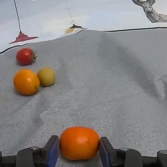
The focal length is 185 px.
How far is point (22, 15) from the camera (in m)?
0.434
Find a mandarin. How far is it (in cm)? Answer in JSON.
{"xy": [79, 143], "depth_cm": 13.6}
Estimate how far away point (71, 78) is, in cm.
26.2
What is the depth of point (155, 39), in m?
0.344
